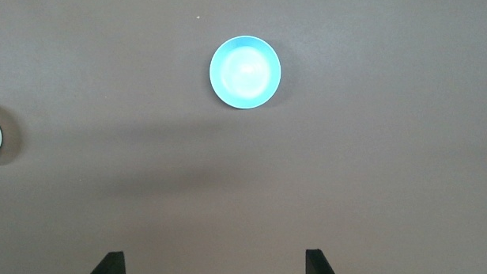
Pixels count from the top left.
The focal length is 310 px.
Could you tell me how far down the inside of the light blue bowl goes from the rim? ~17mm
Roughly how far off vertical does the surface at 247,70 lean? ~89°
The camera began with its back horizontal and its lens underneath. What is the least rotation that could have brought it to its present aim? ~9°
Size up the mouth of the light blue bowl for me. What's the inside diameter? ~113mm
